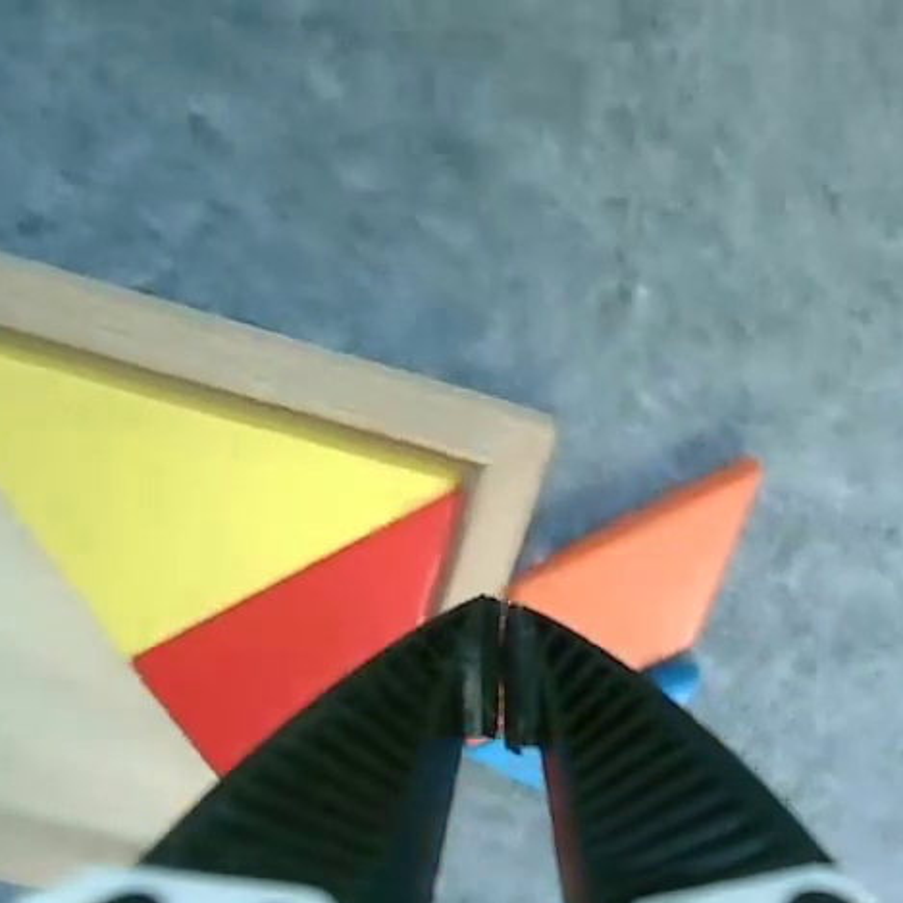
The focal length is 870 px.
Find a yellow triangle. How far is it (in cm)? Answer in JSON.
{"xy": [174, 495], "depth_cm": 14.7}
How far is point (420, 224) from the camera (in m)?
0.145
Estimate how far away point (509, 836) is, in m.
0.180
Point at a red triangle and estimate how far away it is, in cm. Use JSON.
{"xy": [251, 665], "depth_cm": 15.6}
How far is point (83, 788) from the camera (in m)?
0.173
